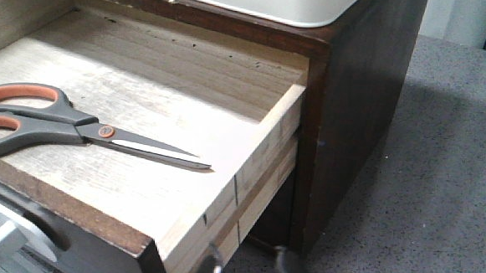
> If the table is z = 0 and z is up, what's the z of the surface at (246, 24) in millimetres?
204
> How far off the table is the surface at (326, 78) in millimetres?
184
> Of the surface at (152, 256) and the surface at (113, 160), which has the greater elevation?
surface at (152, 256)
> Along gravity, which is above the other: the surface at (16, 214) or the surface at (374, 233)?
surface at (16, 214)
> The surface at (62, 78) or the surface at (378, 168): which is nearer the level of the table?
surface at (378, 168)
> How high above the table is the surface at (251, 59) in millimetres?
130
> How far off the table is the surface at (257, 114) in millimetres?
127
